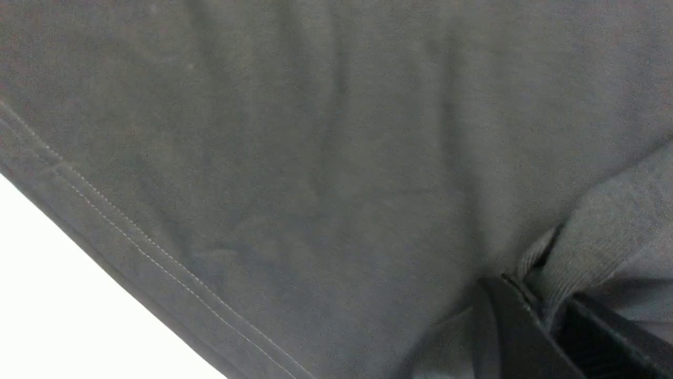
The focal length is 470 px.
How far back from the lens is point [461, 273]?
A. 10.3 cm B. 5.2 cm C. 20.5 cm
C.

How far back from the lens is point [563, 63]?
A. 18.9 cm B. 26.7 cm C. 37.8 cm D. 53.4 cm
A.

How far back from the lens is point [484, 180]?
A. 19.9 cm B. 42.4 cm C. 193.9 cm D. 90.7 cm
A.

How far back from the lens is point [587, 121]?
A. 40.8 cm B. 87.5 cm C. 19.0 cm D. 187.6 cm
C.

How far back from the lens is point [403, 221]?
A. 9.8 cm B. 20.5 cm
B.

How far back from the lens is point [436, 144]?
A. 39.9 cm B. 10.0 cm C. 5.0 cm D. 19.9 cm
D.

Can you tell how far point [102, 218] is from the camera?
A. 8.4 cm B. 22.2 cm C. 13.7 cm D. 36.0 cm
B.

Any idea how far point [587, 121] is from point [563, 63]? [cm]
2.5 cm

